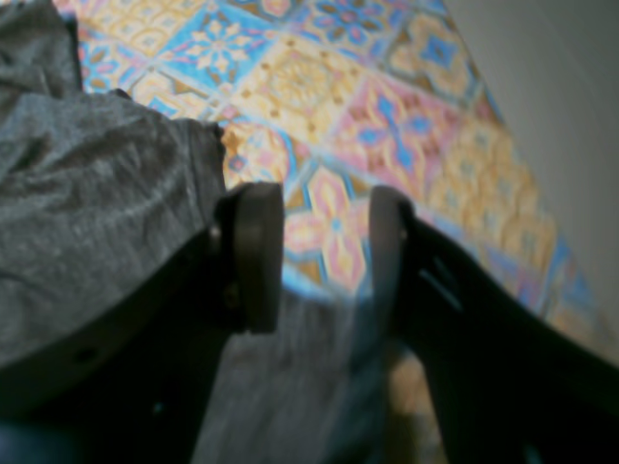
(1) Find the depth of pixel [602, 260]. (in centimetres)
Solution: about 22.4 cm
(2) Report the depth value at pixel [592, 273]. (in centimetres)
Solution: about 22.2 cm
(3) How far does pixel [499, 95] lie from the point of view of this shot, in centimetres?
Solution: about 27.9 cm
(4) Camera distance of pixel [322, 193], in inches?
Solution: about 10.2 in
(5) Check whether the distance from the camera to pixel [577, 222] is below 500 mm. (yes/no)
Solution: yes
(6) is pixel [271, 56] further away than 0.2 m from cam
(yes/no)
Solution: yes
